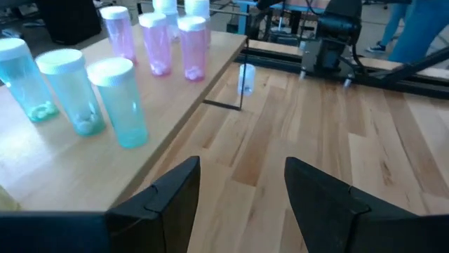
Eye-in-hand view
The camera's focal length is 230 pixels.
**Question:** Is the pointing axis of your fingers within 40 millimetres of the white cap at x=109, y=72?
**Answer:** No.

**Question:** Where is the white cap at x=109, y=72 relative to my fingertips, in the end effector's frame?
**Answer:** 80 millimetres to the left, 40 millimetres up and 42 millimetres forward.

